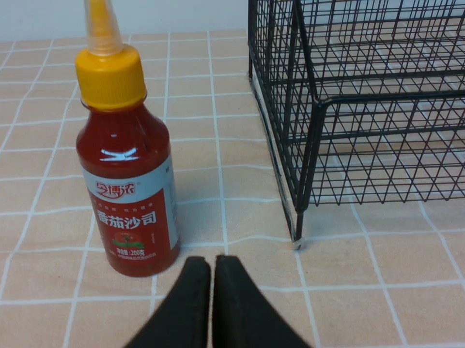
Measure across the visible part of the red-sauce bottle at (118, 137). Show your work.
Actual size ≈ 4.8 cm
Edges: (76, 142), (168, 133)
Size in the image = √((168 − 76)² + (142 − 133)²) = 92 px
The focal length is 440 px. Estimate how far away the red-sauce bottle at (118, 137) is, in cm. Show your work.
Distance = focal length × actual size ÷ size in the image = 440 × 4.8 ÷ 92 = 23.0 cm
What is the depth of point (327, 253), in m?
0.288
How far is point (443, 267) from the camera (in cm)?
27.6
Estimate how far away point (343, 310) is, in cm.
25.7
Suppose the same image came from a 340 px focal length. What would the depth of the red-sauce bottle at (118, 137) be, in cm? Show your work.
Distance = focal length × actual size ÷ size in the image = 340 × 4.8 ÷ 92 = 17.7 cm
